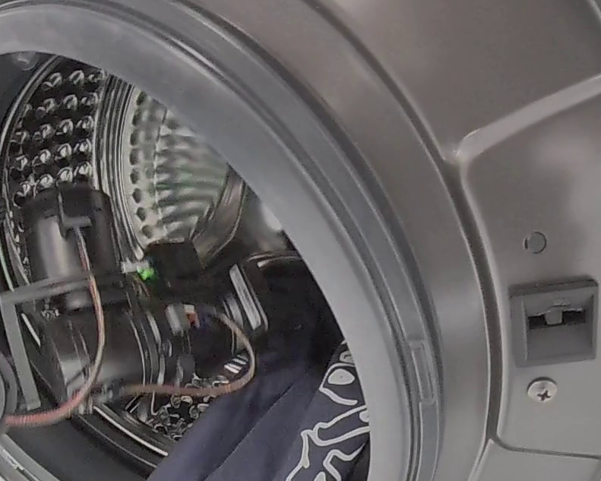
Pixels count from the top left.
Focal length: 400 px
How much distance separates the camera from pixel (412,117)? A rough figure will do.
Answer:
8 centimeters.
Range to pixel (410,187)? A rough figure will do.
Answer:
9 centimeters.
How far from the camera would you say pixel (531,252) is? A rough figure will do.
Answer:
8 centimeters.
